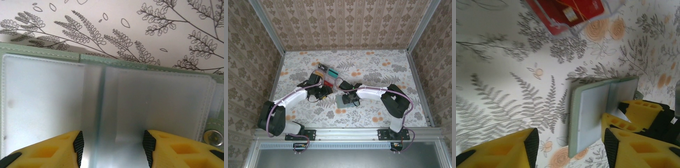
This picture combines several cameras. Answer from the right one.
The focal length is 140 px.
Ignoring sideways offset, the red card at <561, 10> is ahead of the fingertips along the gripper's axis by 56 millimetres.
